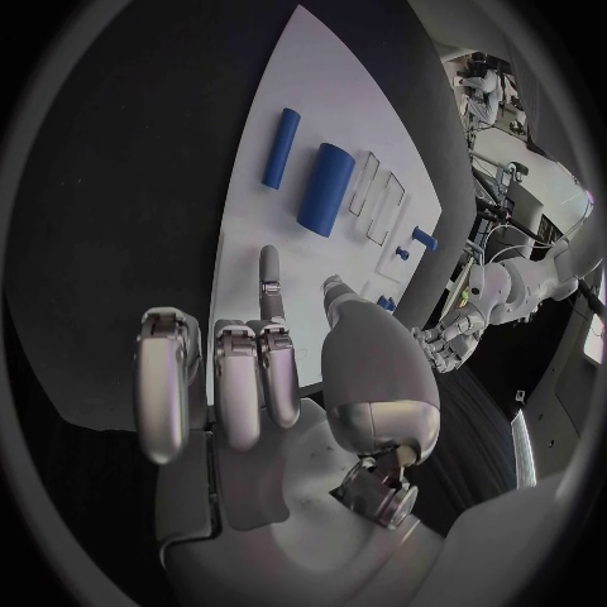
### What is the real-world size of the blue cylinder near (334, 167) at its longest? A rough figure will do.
58 mm

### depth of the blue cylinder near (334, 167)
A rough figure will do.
112 mm

